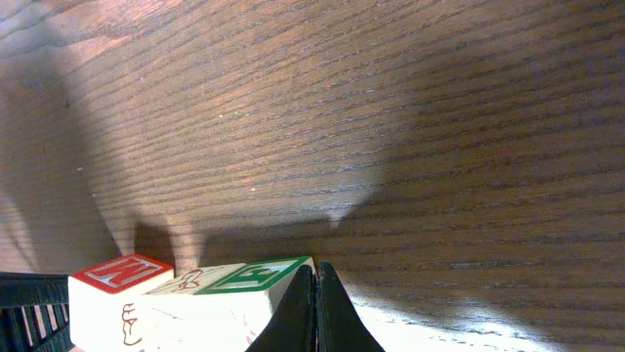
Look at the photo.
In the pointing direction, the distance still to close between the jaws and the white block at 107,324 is 1.0 centimetres.
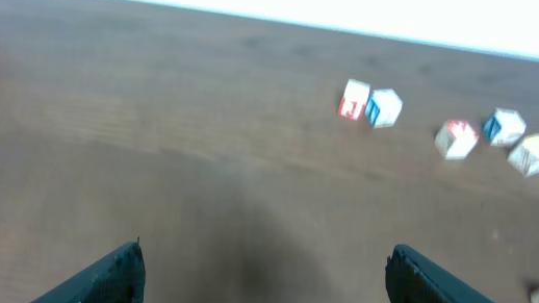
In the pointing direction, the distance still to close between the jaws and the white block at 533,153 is 27.7 centimetres.
